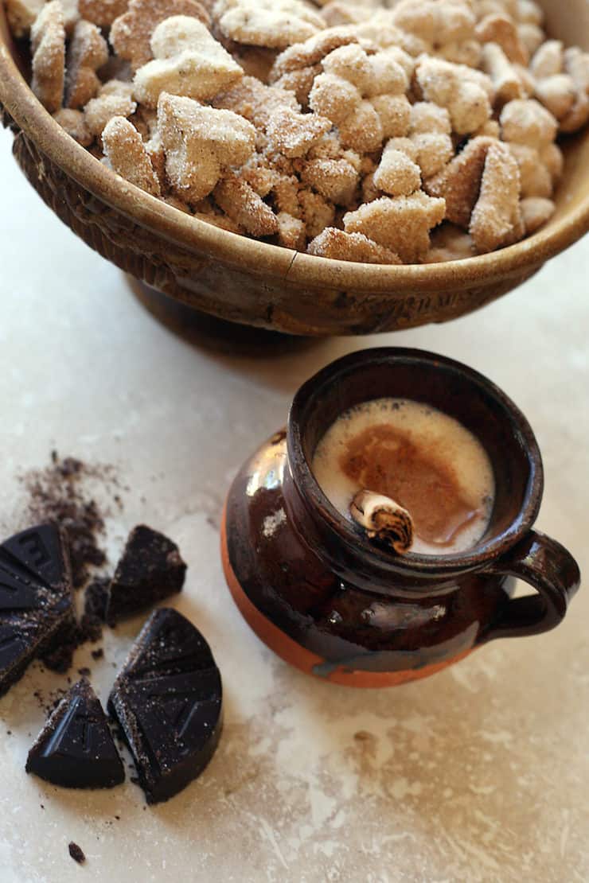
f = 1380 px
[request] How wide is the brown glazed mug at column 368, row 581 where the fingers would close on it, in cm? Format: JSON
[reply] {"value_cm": 9.9}
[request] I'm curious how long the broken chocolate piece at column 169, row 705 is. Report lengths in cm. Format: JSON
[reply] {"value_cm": 5.9}
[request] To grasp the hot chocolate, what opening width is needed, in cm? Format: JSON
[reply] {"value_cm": 5.8}
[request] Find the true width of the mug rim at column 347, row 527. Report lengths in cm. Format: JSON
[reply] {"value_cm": 8.0}
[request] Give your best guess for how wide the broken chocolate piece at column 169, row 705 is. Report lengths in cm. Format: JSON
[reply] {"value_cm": 3.5}
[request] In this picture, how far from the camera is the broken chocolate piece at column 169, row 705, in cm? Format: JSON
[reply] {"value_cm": 42.7}
